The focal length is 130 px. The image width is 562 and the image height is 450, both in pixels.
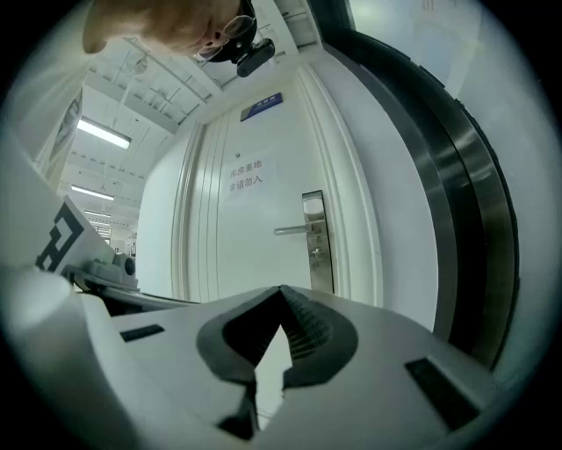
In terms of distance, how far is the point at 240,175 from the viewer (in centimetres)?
60.1

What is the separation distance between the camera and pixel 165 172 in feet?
3.398

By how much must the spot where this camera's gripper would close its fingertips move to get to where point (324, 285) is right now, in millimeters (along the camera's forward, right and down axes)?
(252, 134, 129)

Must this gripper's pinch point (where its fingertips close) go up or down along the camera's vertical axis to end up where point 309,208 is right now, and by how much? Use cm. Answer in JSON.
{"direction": "up", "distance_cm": 10.1}

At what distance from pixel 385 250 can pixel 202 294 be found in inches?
30.97

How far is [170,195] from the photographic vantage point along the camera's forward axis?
2.721 ft

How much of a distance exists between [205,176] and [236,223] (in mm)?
442

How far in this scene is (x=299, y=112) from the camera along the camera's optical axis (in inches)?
21.11

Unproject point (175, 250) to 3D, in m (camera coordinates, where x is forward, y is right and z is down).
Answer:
(0.665, -0.636, 0.160)

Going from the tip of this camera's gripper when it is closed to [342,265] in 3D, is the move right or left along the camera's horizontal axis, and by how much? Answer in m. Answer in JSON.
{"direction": "right", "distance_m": 0.171}

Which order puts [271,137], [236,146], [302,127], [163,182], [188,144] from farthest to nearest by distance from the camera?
[163,182] > [188,144] > [236,146] > [271,137] > [302,127]

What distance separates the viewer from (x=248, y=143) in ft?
2.070

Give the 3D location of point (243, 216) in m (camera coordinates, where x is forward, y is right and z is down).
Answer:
(0.543, -0.157, -0.028)

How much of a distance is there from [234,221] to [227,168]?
0.311m

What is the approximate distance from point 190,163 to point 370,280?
1192 mm

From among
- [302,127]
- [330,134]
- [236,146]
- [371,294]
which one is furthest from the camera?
[236,146]

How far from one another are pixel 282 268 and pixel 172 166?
4.383 ft

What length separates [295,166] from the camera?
0.486m

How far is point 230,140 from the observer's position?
0.711 m

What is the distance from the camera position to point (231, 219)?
1.871ft

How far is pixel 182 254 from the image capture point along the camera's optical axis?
65.3 centimetres

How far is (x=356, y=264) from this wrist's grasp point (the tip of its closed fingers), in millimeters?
289

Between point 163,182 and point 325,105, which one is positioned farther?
point 163,182

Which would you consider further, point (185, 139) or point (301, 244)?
point (185, 139)

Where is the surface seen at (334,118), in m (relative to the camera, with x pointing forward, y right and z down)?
(0.397, 0.196, -0.390)

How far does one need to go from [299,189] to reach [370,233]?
27.3 centimetres

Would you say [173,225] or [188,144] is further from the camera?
[188,144]
